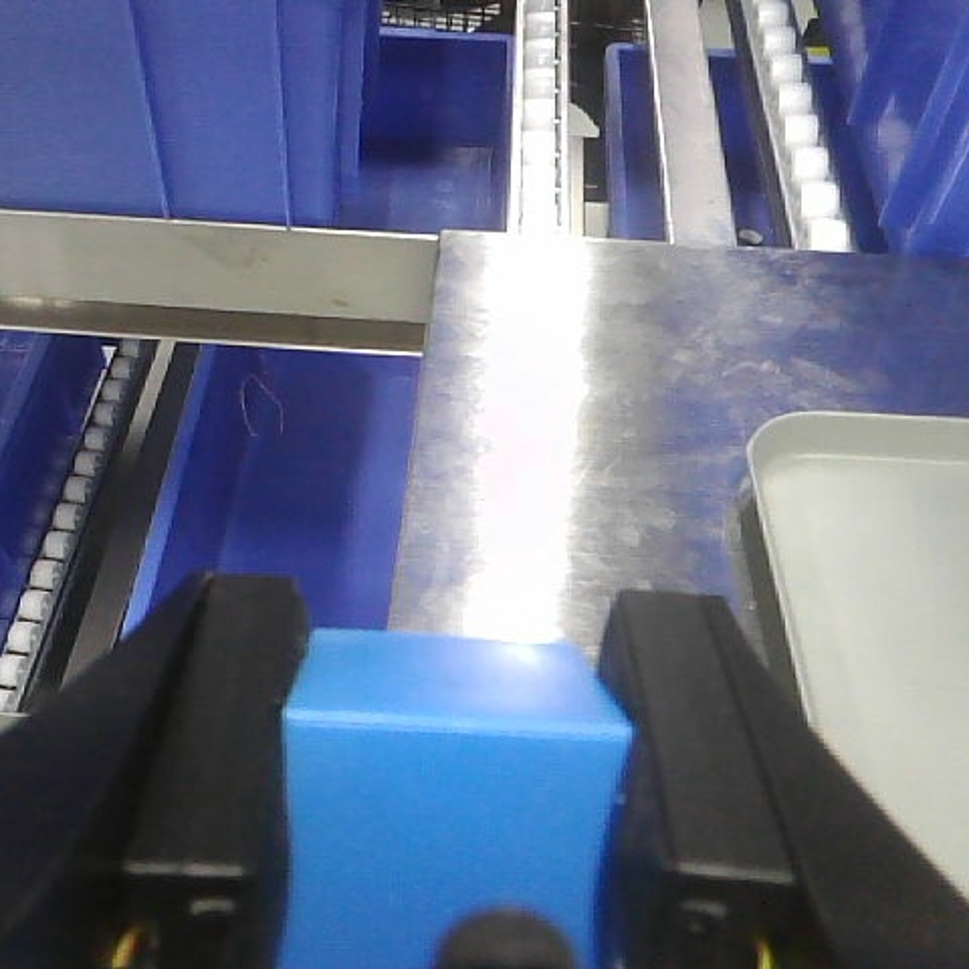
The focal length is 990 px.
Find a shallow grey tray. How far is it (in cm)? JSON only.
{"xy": [933, 540], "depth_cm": 38.0}
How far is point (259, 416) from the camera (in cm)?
119.8
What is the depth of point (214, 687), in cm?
9.6
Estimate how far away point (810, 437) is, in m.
0.41
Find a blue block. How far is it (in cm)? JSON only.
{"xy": [455, 766], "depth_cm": 9.1}
